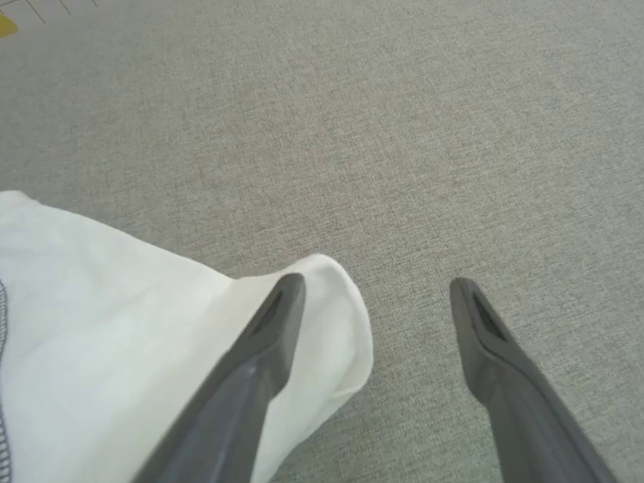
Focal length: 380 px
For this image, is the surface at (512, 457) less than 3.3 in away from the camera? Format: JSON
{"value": true}
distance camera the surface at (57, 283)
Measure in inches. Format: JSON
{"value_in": 6.7}
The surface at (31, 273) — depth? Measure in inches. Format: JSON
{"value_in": 6.8}
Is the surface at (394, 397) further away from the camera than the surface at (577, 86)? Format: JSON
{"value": false}
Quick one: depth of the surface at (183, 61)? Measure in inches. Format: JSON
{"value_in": 9.0}
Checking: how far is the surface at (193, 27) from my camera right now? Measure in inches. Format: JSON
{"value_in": 9.7}
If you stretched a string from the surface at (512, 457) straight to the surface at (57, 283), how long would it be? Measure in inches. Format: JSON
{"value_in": 7.2}
